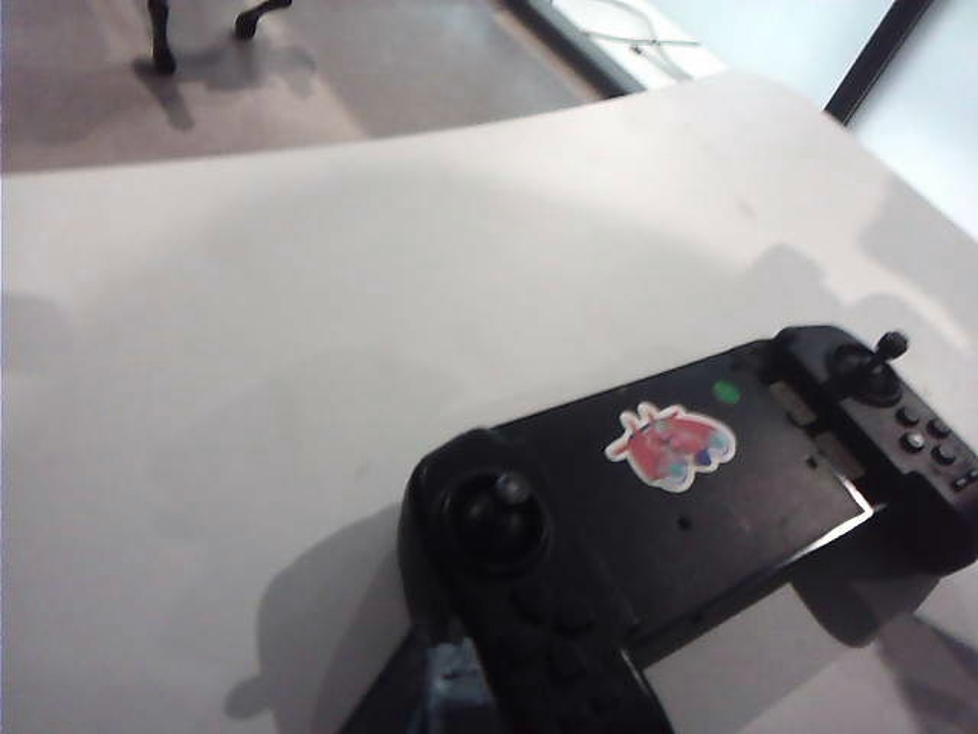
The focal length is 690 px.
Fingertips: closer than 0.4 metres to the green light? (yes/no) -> Yes.
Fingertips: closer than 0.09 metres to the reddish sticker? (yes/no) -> No.
